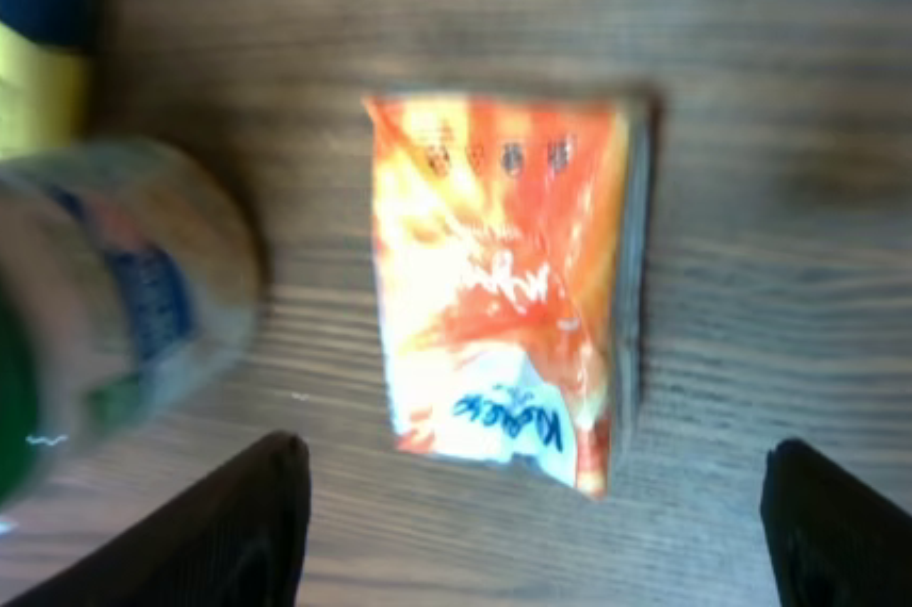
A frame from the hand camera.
### to reach the yellow highlighter @ x=33, y=22 do the jaws go right?
No.

### For alignment with the packet @ x=508, y=177, what lateral step should the arm take (inches)?
That's 0.2 inches left.

### How far must the end effector move forward until its tips are level with the packet @ x=508, y=177 (inches)?
About 1.6 inches.

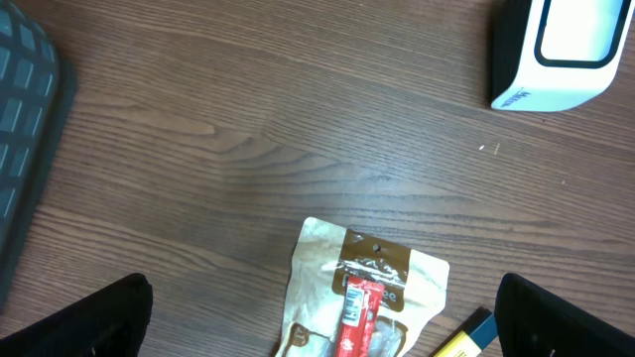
### to reach the yellow highlighter @ x=470, y=341 do the jaws go right?
Yes.

### How far must the end effector move forward until its tips are level with the yellow highlighter @ x=470, y=341 (inches)?
About 5.5 inches.

